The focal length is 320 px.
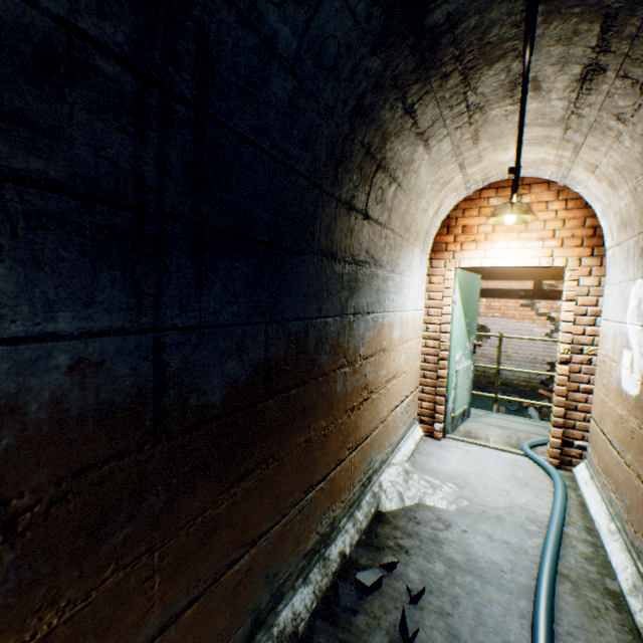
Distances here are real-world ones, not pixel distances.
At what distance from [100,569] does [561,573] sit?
264cm

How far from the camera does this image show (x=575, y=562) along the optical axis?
217cm

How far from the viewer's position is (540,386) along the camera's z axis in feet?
24.4

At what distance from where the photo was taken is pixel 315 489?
1859mm

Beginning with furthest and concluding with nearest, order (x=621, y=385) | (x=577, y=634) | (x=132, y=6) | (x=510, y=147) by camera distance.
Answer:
(x=510, y=147) → (x=621, y=385) → (x=577, y=634) → (x=132, y=6)

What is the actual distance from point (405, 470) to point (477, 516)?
0.66 m

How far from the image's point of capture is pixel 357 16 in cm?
129

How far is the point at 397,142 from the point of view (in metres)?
2.09

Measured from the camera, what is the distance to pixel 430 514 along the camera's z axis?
2.58m

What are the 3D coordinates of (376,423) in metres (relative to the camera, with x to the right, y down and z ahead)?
(0.46, 0.86, 2.72)

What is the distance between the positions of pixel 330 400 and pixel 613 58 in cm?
230

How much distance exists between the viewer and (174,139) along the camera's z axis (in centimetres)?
92

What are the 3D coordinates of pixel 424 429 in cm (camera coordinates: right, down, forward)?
(130, 137, 407)

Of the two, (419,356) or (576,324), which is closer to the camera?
(576,324)

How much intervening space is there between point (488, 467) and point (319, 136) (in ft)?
11.5

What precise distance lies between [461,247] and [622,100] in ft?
6.46

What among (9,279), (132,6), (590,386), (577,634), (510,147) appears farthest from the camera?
(590,386)

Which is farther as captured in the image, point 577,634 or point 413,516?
point 413,516

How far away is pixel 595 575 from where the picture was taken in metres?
2.07

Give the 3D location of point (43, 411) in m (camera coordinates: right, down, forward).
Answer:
(-0.61, 0.20, 0.71)

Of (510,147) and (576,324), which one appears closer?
(510,147)

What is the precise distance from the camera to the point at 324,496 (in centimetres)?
196

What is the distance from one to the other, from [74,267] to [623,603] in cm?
314
